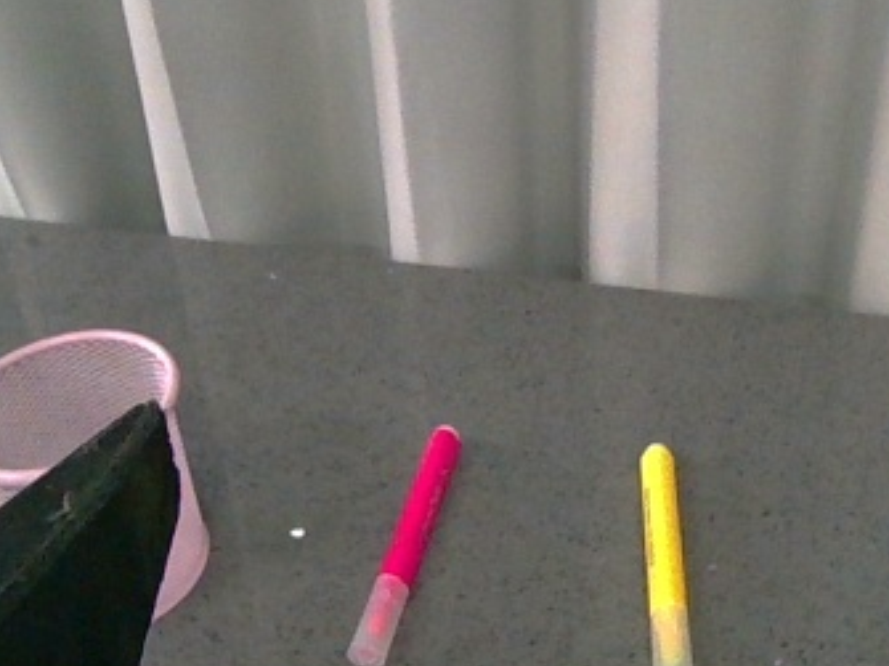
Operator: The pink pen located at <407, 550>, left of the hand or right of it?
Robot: It's left for the pink pen located at <407, 550>.
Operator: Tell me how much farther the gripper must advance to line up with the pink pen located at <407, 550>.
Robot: Approx. 25.2 cm.
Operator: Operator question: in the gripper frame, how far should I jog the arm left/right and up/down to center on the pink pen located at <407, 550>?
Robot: Move 5.2 cm to the left and 29.8 cm down.
